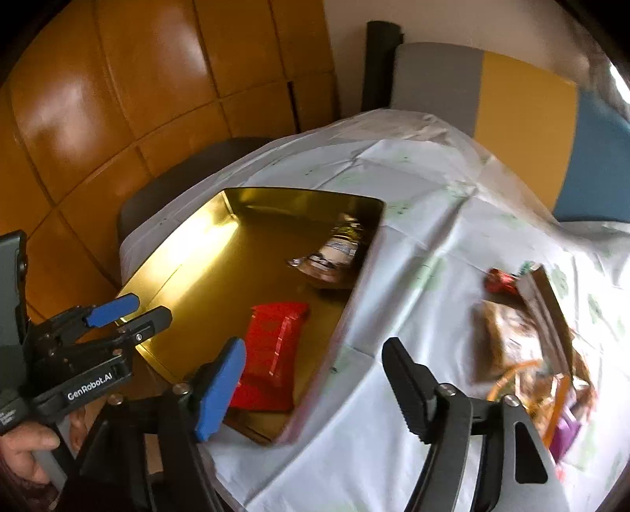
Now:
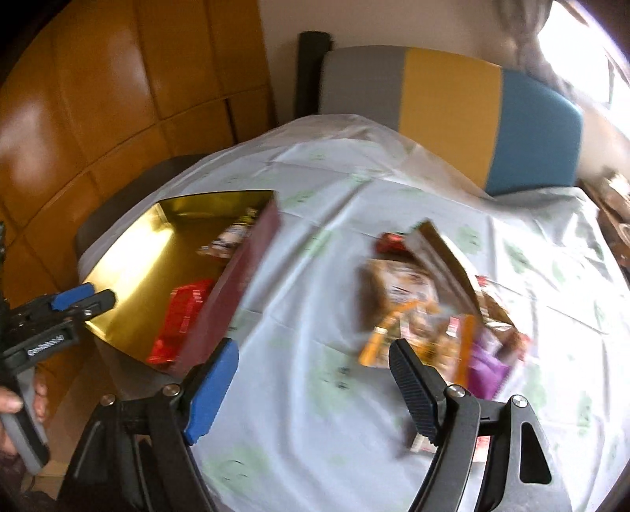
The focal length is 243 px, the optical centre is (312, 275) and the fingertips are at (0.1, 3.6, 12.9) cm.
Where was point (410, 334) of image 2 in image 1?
[520, 393]
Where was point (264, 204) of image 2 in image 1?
[376, 219]
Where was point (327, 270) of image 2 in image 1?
[440, 308]
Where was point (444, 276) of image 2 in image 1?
[549, 330]
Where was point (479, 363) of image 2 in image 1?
[562, 421]
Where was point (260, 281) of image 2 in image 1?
[364, 312]
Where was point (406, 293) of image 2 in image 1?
[519, 347]
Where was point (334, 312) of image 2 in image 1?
[450, 361]
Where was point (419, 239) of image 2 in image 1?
[532, 286]
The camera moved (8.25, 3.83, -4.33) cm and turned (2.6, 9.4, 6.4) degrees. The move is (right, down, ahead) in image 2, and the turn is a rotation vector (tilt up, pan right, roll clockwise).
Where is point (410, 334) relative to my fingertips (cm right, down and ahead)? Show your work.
Same point in image 1: (520, 393)
Lens distortion: too large to triangulate
Depth ~ 20.3 cm
Right of the camera ~ 8.8 cm
Down from the camera ~ 5.4 cm
From the fingertips = (right, down, depth) - fingertips = (8.8, 5.4, 20.3) - (0.1, 3.6, 12.9) = (8.7, 1.8, 7.4) cm
Is that point where the fingertips would close? no
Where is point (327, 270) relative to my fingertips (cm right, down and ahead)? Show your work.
Same point in image 1: (440, 308)
Lens distortion: too large to triangulate
Depth ~ 28.9 cm
Right of the camera = (x - centre x) * depth / focal length = (327 - 312) * 28.9 / 243 = 1.8 cm
Down from the camera = (y - centre y) * depth / focal length = (270 - 275) * 28.9 / 243 = -0.6 cm
From the fingertips = (right, down, depth) - fingertips = (1.8, -0.6, 28.9) - (0.1, 3.6, 12.9) = (1.7, -4.2, 16.0) cm
Is that point where the fingertips would close? no
